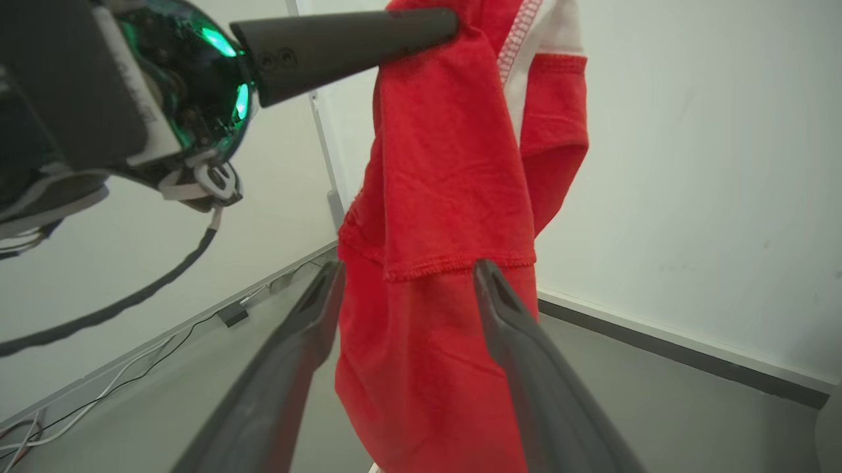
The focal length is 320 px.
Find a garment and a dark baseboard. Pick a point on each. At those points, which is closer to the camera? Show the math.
Garment: at (481, 145), depth ≈ 12.8 cm
Dark baseboard: at (653, 347), depth ≈ 61.7 cm
Comparison: 12.8 < 61.7
Closer to the camera: garment
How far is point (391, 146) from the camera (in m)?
0.12
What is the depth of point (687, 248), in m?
0.51
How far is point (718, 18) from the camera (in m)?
0.37
